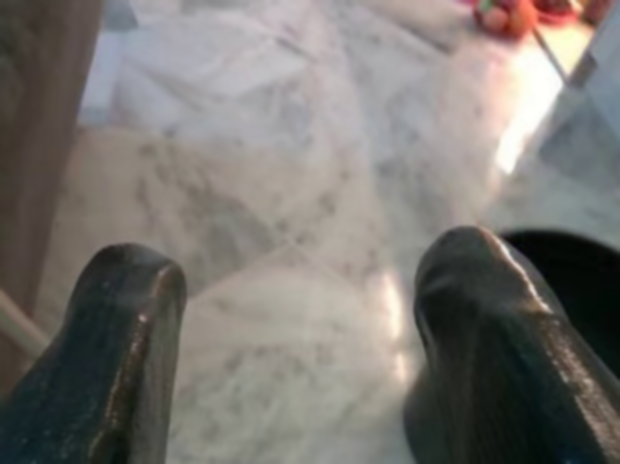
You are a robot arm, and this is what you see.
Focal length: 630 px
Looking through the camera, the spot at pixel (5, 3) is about 44.0cm away.
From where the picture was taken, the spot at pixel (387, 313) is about 100.3cm away.
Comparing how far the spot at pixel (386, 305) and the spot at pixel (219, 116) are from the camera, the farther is the spot at pixel (219, 116).
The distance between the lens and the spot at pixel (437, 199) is 121.9cm.
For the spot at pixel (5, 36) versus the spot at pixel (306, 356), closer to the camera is the spot at pixel (5, 36).
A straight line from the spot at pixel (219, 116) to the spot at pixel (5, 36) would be 83.7cm long.
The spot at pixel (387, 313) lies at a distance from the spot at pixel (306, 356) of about 16.2cm.
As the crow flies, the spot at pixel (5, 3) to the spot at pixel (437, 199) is 90.9cm.
